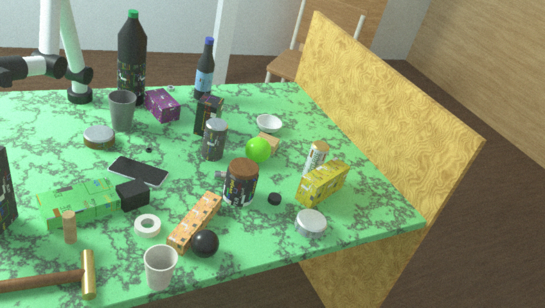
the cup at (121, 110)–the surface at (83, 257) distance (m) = 0.494
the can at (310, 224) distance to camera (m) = 1.117
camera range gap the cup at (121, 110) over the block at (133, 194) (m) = 0.209
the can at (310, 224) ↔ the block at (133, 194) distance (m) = 0.456
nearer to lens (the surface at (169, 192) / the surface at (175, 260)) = surface at (175, 260)
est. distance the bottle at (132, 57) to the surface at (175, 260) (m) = 0.713
